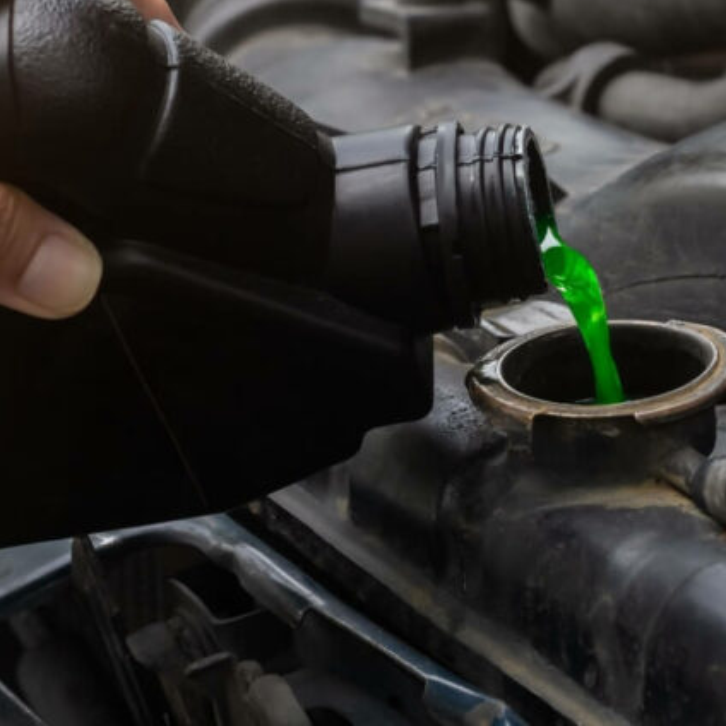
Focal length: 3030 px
distance between the cylindrical metal component located at 608,432 and the ribbed bottle nozzle located at 437,221 (mm): 59
point-to-point distance the point at 675,278–the point at 192,281 (mm): 140
depth to the ribbed bottle nozzle located at 437,221 (mm): 659
viewer distance to the cylindrical metal component located at 608,432 (mm): 648
straight-line distance the point at 93,69 to the point at 526,213 (mm): 102
